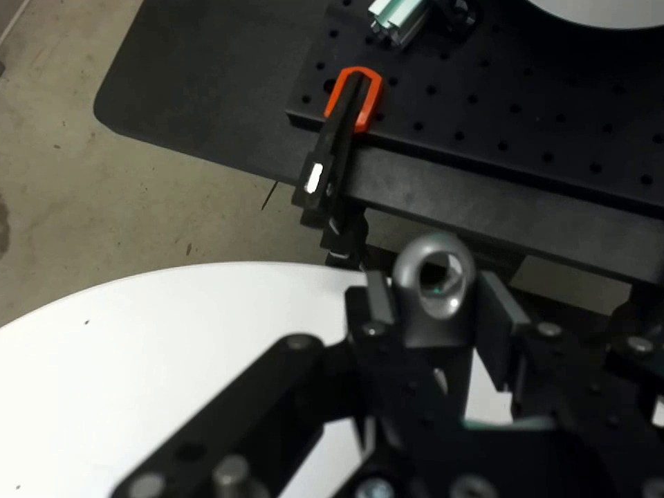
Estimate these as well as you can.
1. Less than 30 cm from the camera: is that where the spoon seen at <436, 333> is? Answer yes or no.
Yes
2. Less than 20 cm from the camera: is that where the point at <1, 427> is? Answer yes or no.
No
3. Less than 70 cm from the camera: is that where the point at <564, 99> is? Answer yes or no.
Yes
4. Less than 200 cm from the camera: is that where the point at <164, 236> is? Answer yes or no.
Yes
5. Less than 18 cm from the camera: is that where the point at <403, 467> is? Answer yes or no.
Yes
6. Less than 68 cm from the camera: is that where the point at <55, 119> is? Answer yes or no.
No
